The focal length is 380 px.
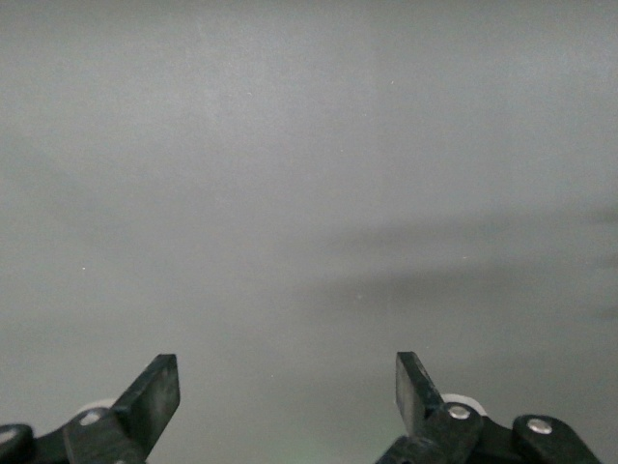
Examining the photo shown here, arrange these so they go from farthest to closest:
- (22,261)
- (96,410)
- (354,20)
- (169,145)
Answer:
(22,261) → (169,145) → (354,20) → (96,410)

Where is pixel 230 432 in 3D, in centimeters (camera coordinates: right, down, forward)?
(-13.1, 31.4, 59.6)

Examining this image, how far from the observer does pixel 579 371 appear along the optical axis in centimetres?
56.2

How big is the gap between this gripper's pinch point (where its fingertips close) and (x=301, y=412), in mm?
472

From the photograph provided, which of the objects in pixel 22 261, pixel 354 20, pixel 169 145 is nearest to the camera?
pixel 354 20

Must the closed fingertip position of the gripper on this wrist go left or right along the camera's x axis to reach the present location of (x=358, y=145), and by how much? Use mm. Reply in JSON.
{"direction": "right", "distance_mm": 71}

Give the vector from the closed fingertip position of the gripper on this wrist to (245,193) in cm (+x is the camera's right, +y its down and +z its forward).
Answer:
(-7.9, -11.9, 34.2)

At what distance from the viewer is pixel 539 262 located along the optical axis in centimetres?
52.3

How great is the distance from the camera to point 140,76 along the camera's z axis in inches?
18.63

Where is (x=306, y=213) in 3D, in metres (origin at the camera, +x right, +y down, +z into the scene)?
(-0.007, -0.031, 0.511)

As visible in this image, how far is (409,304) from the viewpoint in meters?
0.540

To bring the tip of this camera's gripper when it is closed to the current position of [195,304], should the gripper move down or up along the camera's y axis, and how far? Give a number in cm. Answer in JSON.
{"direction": "down", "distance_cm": 3.8}

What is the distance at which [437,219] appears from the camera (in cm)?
51.1

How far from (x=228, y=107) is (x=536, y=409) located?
638mm

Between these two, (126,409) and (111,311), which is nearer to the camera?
(126,409)

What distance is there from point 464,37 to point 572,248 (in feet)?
1.055

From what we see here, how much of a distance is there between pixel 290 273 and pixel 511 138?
345 mm

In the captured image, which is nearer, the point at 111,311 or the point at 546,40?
the point at 546,40

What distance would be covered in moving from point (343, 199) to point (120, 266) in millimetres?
330

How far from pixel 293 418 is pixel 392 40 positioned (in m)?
0.559

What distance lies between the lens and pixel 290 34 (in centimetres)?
46.0

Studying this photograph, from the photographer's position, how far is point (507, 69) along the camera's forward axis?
0.465m

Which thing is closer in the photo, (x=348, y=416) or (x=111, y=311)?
(x=111, y=311)

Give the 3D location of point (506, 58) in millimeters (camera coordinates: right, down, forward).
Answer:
(243, -221, 463)

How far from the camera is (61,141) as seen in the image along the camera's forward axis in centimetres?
49.3

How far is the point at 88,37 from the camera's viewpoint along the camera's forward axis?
1.520 ft

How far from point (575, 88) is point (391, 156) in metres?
0.244
